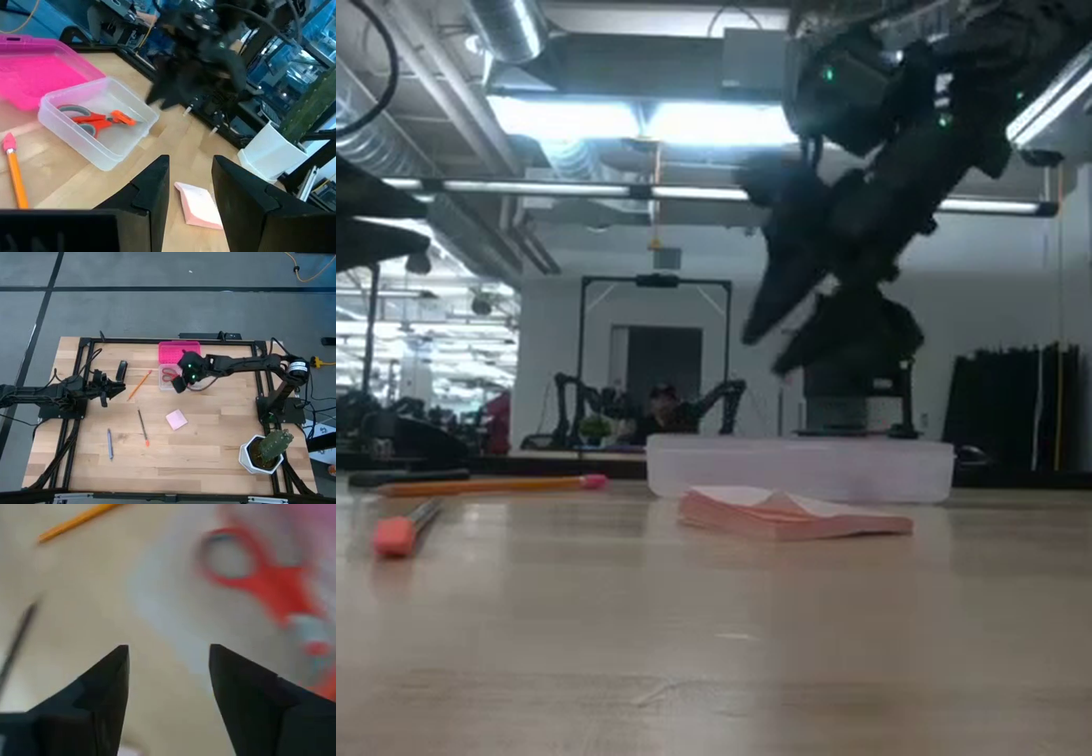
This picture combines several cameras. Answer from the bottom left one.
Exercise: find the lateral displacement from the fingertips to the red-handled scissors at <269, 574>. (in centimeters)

Right: 7.2 cm

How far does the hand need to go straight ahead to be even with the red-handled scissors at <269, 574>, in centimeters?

7.6 cm

